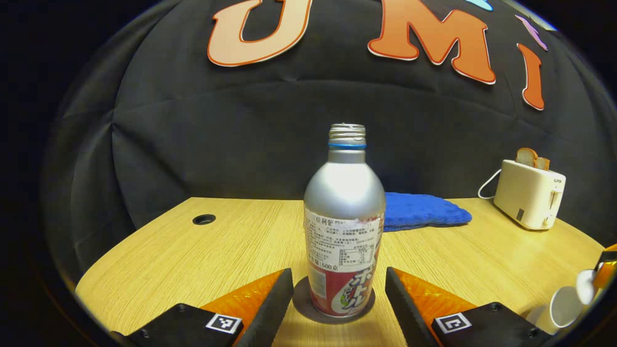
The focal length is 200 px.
* **the light wooden table at (199, 254) distance from viewpoint:** 23.6 cm
* **pixel (483, 228) depth from viewpoint:** 25.1 cm
* **pixel (455, 113) camera depth:** 33.9 cm
* **pixel (197, 184) distance from viewpoint:** 45.0 cm
* **straight-line distance pixel (209, 220) to the light wooden table at (199, 254):** 11.7 cm
* **nearer the camera, pixel (358, 95) or pixel (416, 264):** pixel (416, 264)
* **pixel (209, 220) z distance from camera:** 34.4 cm
* **pixel (502, 214) range from camera:** 29.8 cm
